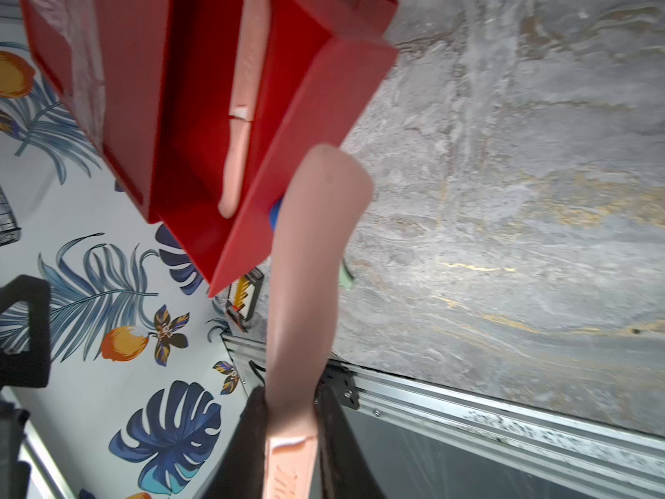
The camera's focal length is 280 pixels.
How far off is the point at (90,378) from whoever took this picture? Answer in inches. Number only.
19.0
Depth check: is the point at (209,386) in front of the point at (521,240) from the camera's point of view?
no
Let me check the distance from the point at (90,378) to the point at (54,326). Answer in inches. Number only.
4.5
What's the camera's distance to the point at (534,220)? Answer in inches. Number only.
10.7
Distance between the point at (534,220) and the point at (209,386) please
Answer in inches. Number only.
28.4
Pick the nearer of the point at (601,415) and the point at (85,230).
point at (601,415)
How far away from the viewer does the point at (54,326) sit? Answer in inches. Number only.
17.6
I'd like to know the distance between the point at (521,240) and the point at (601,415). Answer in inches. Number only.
6.9
